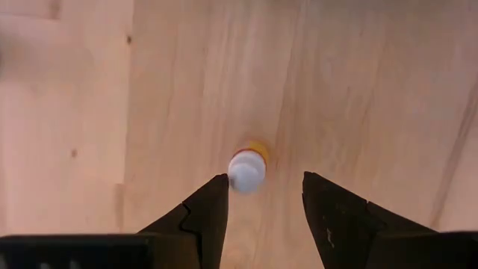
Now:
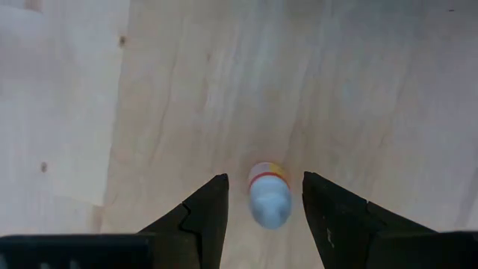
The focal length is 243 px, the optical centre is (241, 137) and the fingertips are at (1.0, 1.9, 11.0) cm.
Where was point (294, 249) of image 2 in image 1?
[290, 216]
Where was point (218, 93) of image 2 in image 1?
[213, 82]
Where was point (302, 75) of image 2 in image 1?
[288, 58]
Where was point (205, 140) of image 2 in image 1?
[204, 123]
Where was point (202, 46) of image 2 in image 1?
[197, 40]
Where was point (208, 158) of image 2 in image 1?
[208, 138]
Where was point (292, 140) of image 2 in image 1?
[281, 119]
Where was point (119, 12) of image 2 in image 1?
[124, 14]
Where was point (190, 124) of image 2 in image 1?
[191, 110]
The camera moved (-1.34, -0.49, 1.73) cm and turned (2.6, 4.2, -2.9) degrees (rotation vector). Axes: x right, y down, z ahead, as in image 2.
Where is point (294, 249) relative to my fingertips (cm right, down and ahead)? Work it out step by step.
Same point in image 1: (290, 216)
Lens distortion: small
Corrected for the turn = (290, 216) rotated by (-2.6, -4.2, 2.9) degrees = (268, 229)
Shift in x = 268 - 294 = -26 px
Pixels from centre = 268 - 241 = 27 px
Depth = (focal length * move right - pixels from centre * move ahead) / shift = (243 * (-1.34) - 27 * 1.73) / (-26) = (-325.62 - 46.71) / (-26) = -372.33 / (-26) = 14.3 cm
Right of the camera = (x - centre x) * depth / focal length = (294 - 241) * 14.3 / 243 = 3.1 cm
Down from the camera = (y - centre y) * depth / focal length = (249 - 137) * 14.3 / 243 = 6.6 cm
Offset = (right, down, depth) - fingertips = (3.1, 6.6, 14.3) - (1.0, 1.9, 11.0) = (2.1, 4.7, 3.3) cm
Would closing now pinch that exact spot? no
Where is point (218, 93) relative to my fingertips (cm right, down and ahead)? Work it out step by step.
Same point in image 1: (213, 82)
Lens distortion: small
Corrected for the turn = (213, 82) rotated by (-2.6, -4.2, 2.9) degrees = (198, 91)
Shift in x = 198 - 218 = -20 px
Pixels from centre = 198 - 241 = -43 px
Depth = (focal length * move right - pixels from centre * move ahead) / shift = (243 * (-1.34) - (-43) * 1.73) / (-20) = (-325.62 - (-74.39)) / (-20) = -251.23 / (-20) = 12.6 cm
Right of the camera = (x - centre x) * depth / focal length = (218 - 241) * 12.6 / 243 = -1.2 cm
Down from the camera = (y - centre y) * depth / focal length = (93 - 137) * 12.6 / 243 = -2.3 cm
Offset = (right, down, depth) - fingertips = (-1.2, -2.3, 12.6) - (1.0, 1.9, 11.0) = (-2.2, -4.2, 1.6) cm
Would closing now pinch that exact spot? no
